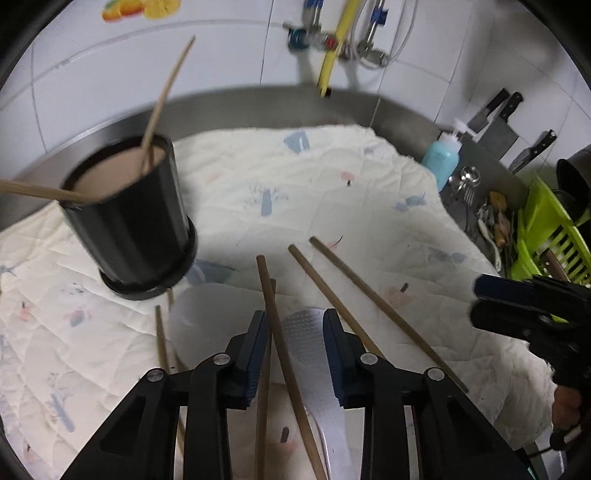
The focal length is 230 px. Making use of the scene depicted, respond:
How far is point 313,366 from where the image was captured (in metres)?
0.162

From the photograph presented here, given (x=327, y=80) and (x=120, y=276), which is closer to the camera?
(x=120, y=276)

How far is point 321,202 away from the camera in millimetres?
285

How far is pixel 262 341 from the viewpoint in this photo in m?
0.101

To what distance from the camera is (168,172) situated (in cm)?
13.3

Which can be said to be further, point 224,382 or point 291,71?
point 291,71

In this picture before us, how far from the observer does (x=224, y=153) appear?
0.932ft

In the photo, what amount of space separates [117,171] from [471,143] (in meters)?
0.754

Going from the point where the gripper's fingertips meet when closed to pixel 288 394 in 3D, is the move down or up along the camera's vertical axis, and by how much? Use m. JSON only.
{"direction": "down", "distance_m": 0.068}

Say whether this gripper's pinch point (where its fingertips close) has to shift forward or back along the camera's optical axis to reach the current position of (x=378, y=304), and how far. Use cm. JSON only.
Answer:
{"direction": "forward", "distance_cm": 7.5}

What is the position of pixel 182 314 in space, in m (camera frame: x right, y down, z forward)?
(-0.083, 0.042, 0.149)

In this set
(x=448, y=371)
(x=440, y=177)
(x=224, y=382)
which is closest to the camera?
(x=224, y=382)

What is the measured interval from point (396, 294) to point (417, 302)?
0.026 m

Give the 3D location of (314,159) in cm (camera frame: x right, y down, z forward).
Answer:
(2.9, -15.5, 34.2)

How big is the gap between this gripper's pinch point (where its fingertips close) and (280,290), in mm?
73

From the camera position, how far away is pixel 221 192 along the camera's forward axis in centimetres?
26.9

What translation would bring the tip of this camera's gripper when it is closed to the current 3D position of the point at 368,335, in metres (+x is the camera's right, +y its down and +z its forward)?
(0.065, 0.036, 0.056)

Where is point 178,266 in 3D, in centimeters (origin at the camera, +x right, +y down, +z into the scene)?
(-10.5, 0.9, 18.5)

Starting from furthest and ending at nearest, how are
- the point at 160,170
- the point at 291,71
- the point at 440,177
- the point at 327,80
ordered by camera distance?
the point at 440,177 > the point at 327,80 > the point at 291,71 > the point at 160,170

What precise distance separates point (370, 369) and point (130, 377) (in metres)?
0.178

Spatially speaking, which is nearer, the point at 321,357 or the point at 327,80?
the point at 321,357

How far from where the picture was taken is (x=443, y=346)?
184 mm

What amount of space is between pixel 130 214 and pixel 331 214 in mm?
220

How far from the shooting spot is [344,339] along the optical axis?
0.092 meters

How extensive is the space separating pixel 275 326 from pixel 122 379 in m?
0.140

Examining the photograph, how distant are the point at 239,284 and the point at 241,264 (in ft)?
0.068

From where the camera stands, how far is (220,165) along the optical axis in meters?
0.288
